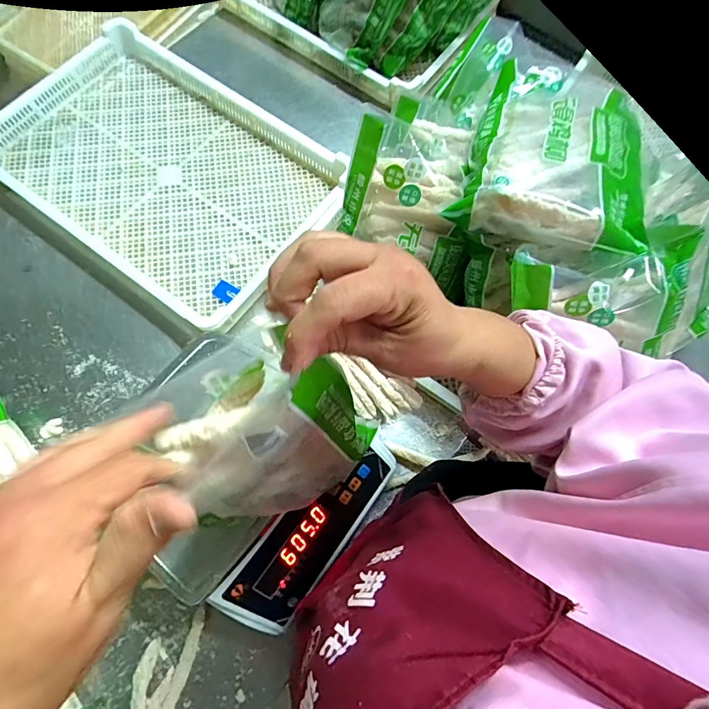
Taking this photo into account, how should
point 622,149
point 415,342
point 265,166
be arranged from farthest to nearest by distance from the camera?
point 265,166 > point 622,149 > point 415,342

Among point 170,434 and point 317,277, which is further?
point 170,434

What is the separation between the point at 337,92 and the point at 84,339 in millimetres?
712

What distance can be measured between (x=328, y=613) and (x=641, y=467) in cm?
23.3

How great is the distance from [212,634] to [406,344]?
21.17 inches

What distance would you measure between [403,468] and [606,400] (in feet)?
1.24

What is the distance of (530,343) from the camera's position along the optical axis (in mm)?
298

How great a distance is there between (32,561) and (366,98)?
3.164 feet

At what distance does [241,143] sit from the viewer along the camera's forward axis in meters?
0.79

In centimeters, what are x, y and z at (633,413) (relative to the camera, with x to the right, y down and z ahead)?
(20.2, 4.3, 29.6)

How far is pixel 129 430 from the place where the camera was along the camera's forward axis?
0.24 m

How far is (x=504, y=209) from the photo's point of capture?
17.58 inches

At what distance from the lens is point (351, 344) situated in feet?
0.81

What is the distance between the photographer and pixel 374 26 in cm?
75.3

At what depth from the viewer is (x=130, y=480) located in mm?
204

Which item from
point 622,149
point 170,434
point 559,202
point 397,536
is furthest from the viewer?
point 622,149

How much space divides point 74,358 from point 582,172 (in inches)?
29.84

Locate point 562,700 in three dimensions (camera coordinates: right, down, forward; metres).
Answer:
(0.090, 0.149, 0.176)

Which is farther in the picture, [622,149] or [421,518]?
[622,149]

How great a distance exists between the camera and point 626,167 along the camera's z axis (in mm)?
468

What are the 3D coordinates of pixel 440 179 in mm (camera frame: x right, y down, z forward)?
(112, -226, 529)

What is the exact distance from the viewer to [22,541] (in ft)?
0.54

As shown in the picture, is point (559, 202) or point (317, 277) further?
point (559, 202)
